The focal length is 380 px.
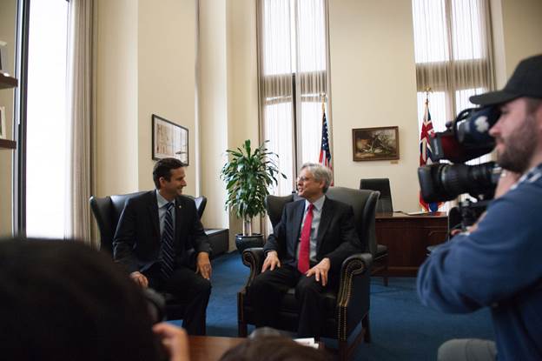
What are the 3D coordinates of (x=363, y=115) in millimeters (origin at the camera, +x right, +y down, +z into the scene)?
(1612, -1135, 6590)

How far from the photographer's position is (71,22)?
3979 mm

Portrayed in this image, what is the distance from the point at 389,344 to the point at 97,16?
4.44m

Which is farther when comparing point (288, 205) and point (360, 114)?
point (360, 114)

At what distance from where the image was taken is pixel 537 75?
887mm

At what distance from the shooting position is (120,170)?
4.28 m

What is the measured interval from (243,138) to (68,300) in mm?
6636

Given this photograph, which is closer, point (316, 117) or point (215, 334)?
point (215, 334)

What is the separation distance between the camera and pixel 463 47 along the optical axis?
6684mm

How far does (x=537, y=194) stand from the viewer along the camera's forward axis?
2.69 feet

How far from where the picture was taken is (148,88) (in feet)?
14.8

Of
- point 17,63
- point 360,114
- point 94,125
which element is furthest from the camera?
point 360,114

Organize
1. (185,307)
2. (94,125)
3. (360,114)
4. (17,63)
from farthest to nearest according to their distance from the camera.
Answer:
1. (360,114)
2. (94,125)
3. (17,63)
4. (185,307)

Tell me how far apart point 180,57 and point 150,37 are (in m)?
0.82

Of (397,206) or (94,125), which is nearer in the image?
(94,125)

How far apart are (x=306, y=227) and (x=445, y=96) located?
5246 millimetres

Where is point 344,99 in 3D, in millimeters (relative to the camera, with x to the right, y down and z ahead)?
(1293, -1423, 6664)

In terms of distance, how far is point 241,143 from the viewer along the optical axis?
6863 millimetres

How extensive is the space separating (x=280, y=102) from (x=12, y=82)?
195 inches

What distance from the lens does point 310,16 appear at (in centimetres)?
708

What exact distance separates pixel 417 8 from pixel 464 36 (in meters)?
0.98

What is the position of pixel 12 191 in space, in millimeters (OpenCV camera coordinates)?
(-2247, 98, 3289)

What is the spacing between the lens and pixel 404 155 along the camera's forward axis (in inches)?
254
